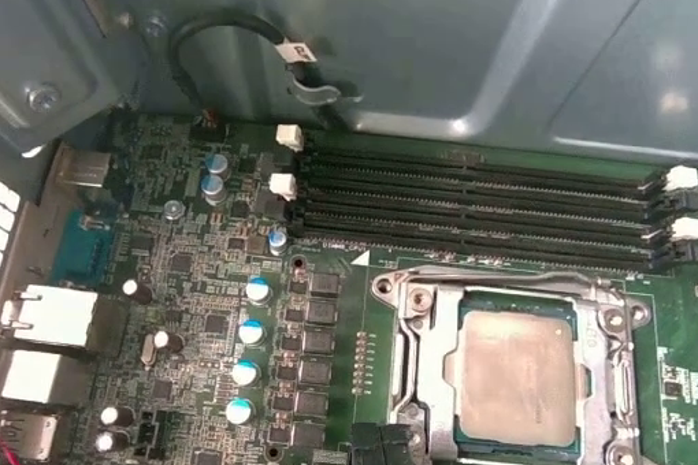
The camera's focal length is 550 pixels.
The cpu cover at (512, 297) stays where it is. Does the green motherboard at (196, 315) need to be moved left or right to reach it? Right
In the robot's view, is the pale silver cpu narrower than 70 mm? Yes
Relative to the photo, should the cpu cover at (512, 297) be pushed down or up so it arrives at the pale silver cpu? Down
Which side is the green motherboard at (196, 315) on compared to the pale silver cpu in the image, right or left? Left
